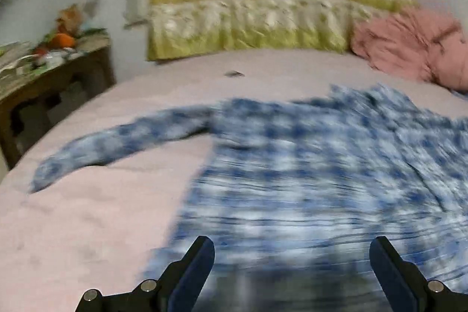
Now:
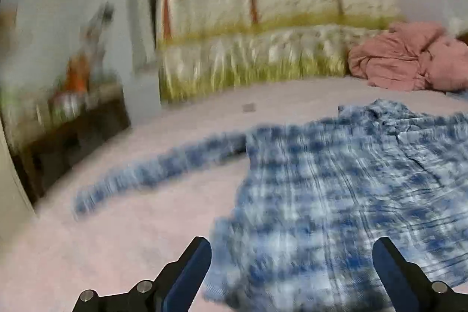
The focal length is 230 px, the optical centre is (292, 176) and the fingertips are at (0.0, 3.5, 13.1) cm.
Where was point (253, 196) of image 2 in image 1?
[212, 188]
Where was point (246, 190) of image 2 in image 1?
[205, 179]
